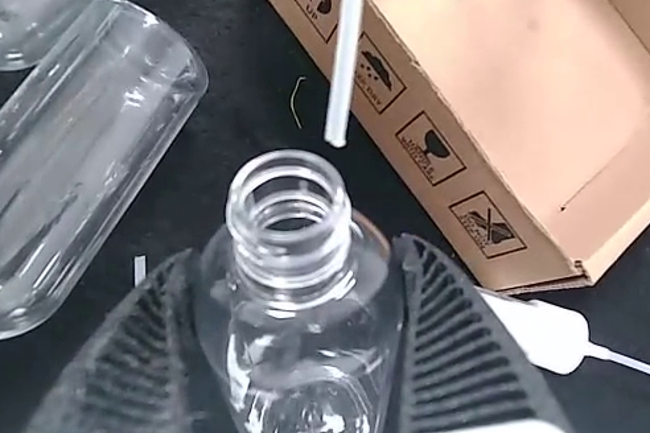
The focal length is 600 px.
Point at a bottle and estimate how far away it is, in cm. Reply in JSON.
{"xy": [300, 299], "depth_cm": 10.9}
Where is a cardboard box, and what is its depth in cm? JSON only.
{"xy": [546, 106], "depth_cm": 25.5}
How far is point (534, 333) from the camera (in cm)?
20.9
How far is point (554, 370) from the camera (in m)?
0.214
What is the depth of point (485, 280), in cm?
21.9
